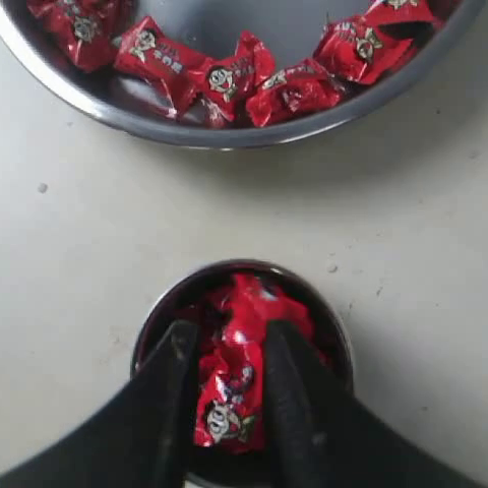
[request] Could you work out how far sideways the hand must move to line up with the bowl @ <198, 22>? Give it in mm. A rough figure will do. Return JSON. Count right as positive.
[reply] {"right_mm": -16}
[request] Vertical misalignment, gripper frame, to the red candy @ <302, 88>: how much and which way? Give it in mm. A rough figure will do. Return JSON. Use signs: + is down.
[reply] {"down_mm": -50}
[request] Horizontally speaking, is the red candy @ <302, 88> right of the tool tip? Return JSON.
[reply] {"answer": true}
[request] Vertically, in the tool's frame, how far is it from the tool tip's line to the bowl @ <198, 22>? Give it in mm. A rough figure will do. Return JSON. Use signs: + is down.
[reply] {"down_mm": -77}
